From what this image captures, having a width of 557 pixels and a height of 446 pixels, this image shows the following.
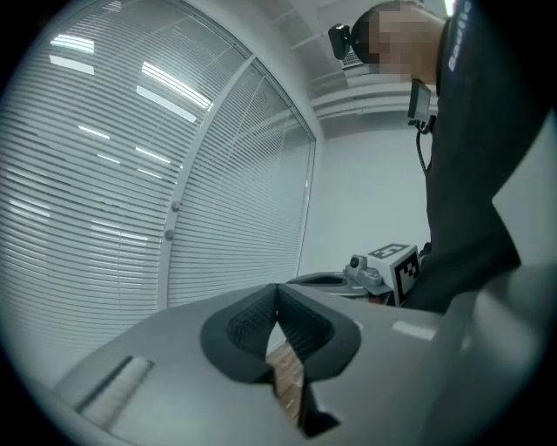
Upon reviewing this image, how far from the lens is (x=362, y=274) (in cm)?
15.0

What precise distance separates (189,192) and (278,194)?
1.530 feet

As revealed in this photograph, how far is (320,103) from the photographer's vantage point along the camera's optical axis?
913 millimetres

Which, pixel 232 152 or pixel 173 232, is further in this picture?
pixel 232 152

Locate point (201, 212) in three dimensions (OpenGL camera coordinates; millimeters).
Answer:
(-286, 36, -438)

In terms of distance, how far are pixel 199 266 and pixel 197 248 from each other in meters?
0.070

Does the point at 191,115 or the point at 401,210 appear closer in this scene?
the point at 191,115

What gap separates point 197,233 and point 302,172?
81.5 cm

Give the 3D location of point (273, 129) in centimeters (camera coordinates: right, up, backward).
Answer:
(-3.6, 54.7, -68.2)

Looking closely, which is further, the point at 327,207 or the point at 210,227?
the point at 327,207

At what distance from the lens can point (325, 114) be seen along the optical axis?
100.3 centimetres

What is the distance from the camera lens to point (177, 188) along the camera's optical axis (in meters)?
0.361

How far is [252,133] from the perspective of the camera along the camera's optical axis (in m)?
0.578

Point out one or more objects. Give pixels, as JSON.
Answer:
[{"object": "blinds", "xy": [88, 218]}]

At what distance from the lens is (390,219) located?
77.7cm

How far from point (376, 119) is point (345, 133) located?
1.228 feet

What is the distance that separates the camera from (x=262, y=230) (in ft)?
2.199

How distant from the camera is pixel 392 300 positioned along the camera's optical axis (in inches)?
4.27
